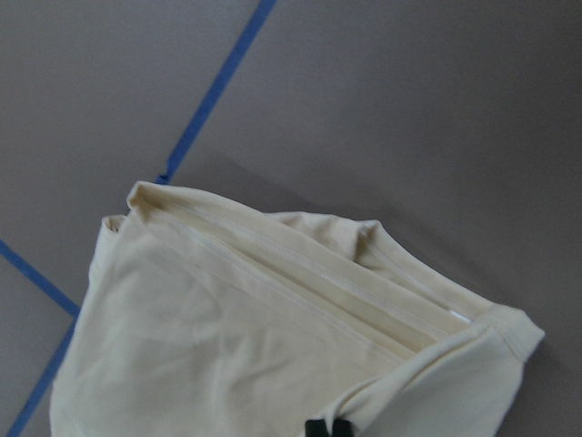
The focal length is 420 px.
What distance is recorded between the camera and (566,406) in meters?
0.24

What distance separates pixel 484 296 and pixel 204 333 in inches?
7.06

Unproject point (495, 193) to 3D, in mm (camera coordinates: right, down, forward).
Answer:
(120, -14, 249)

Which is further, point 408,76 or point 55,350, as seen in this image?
point 55,350

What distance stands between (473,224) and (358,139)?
0.285ft

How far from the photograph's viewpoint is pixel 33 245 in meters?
0.33

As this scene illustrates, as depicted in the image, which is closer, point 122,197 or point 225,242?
point 225,242

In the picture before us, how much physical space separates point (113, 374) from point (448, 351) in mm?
229

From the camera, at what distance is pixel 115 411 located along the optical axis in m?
0.30

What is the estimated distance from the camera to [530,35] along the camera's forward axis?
24.2 cm

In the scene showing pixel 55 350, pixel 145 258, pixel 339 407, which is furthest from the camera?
pixel 55 350

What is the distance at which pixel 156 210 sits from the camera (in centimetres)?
28.7

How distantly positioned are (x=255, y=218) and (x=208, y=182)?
0.150 ft

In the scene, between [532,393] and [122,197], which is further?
[122,197]

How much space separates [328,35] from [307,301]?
0.17m

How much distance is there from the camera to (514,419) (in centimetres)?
24.7

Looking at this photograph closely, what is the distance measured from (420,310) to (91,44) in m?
0.29

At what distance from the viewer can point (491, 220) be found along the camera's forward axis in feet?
0.82

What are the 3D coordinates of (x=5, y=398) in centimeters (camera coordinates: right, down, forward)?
(-23.1, 14.6, 33.8)

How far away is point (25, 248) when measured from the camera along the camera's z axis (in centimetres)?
33.2

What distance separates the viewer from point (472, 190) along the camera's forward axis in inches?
9.94

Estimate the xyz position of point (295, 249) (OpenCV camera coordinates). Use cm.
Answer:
(0.2, 2.1, 26.4)

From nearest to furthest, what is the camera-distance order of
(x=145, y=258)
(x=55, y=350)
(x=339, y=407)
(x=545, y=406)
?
(x=339, y=407), (x=545, y=406), (x=145, y=258), (x=55, y=350)
